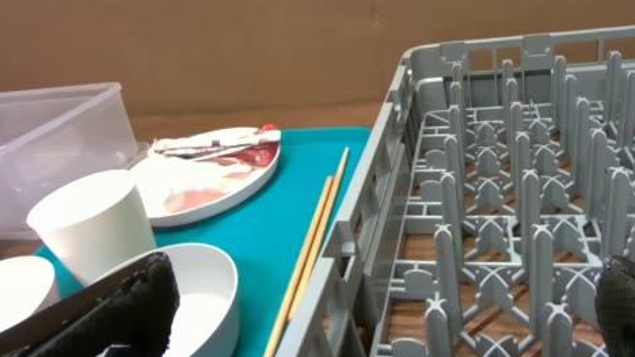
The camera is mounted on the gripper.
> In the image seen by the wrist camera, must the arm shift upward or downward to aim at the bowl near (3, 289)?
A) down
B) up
A
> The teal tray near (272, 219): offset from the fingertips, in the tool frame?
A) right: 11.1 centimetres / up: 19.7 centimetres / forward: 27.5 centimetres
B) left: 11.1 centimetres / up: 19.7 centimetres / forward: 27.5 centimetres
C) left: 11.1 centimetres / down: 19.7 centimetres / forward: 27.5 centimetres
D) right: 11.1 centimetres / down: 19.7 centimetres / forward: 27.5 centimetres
C
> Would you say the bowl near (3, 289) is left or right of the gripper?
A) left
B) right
A
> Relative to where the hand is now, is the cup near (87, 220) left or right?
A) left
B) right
A
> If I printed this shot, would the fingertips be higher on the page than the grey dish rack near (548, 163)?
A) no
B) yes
A
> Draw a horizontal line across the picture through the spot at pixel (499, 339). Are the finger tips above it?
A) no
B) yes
B
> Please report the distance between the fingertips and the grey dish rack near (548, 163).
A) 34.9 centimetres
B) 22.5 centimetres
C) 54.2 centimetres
A
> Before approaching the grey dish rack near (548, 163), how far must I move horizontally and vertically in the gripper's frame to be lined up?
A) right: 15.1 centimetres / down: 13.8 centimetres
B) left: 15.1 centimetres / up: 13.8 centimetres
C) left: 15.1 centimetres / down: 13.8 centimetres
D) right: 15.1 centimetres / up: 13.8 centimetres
A
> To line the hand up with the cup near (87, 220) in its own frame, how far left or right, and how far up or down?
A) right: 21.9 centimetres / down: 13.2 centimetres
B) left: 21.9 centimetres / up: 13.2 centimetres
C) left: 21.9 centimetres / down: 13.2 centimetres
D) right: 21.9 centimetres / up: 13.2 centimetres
C
